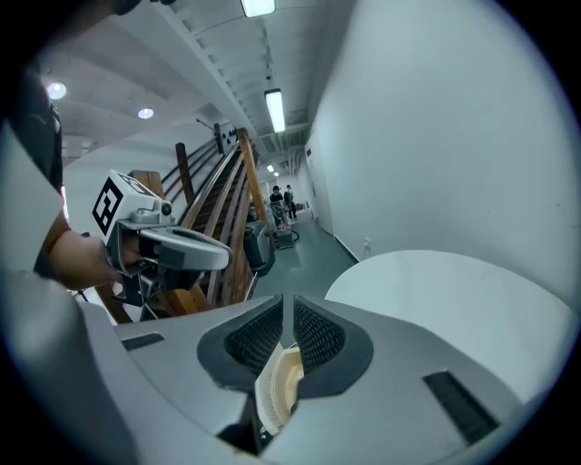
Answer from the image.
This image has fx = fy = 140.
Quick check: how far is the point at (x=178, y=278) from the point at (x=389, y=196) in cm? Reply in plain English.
The straight-line distance between the point at (x=178, y=278) and the point at (x=389, y=196) is 109.0 cm.
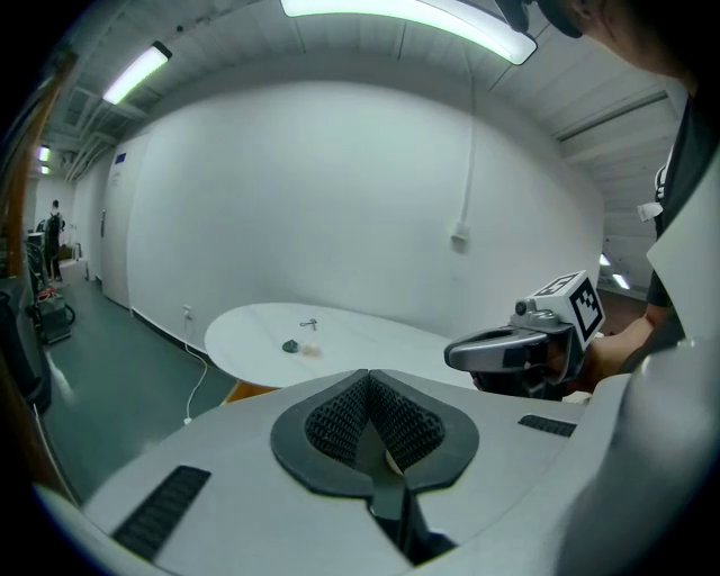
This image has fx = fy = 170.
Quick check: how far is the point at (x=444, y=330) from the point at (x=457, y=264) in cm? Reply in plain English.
The straight-line distance between the point at (x=444, y=330) and the point at (x=457, y=264) is 40.4 cm.
